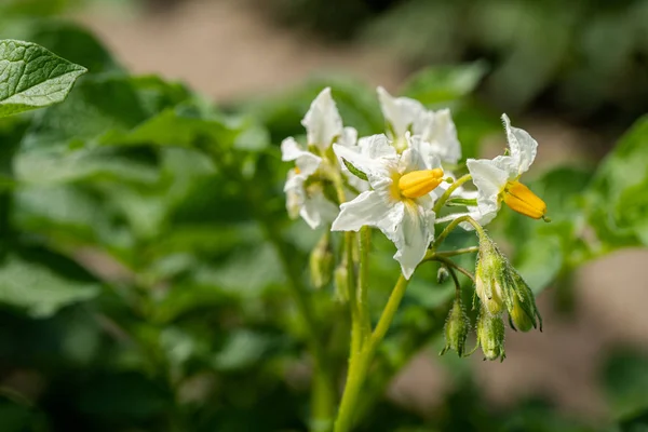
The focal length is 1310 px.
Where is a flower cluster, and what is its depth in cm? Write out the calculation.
Location: (414, 198)
Edge pixels: (301, 122), (537, 312)
Apparent size = sqrt((537 - 301)**2 + (312 - 122)**2) = 303 px
Actual size ~ 5.6 cm
Depth = focal length * actual size / apparent size = 1310 * 5.6 / 303 = 24.2 cm
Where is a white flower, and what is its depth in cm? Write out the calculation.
Location: (393, 197)
Edge pixels: (376, 135), (410, 275)
Apparent size = sqrt((410 - 376)**2 + (275 - 135)**2) = 144 px
Actual size ~ 2.6 cm
Depth = focal length * actual size / apparent size = 1310 * 2.6 / 144 = 23.7 cm
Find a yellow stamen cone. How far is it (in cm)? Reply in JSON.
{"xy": [420, 183], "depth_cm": 23.8}
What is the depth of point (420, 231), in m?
0.238
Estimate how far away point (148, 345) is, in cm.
33.8
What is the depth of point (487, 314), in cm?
23.8
